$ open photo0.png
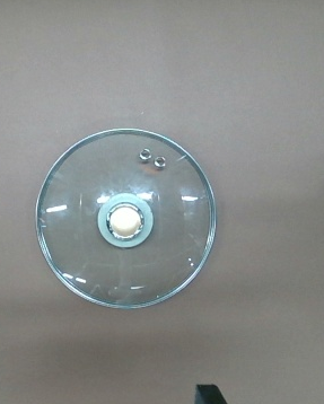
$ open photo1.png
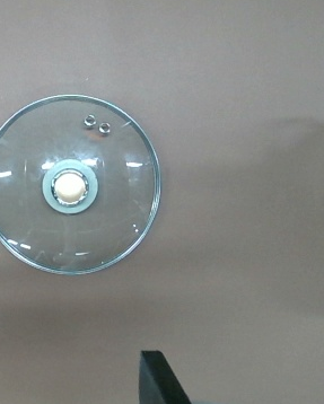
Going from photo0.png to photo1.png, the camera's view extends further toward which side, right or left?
Right.

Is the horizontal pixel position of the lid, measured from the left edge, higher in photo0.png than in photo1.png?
Yes.

